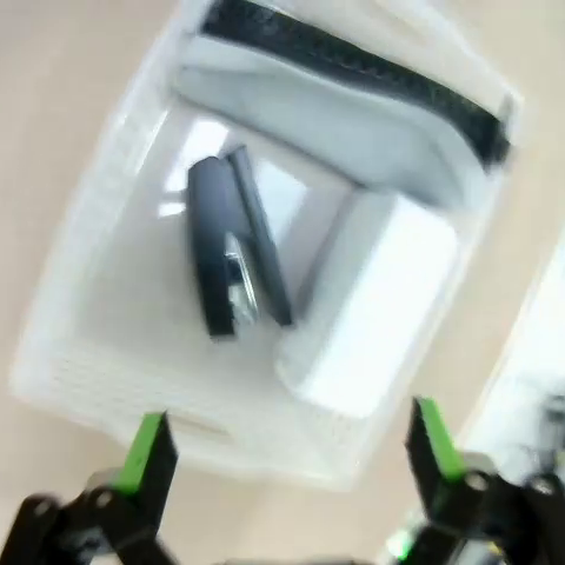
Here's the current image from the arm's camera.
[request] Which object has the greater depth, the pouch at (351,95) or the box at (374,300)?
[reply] the box
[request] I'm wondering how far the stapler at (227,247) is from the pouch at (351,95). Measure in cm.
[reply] 11.2 centimeters
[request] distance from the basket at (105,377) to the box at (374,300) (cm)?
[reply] 17.0 centimeters
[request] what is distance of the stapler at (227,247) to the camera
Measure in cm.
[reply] 25.0 centimeters
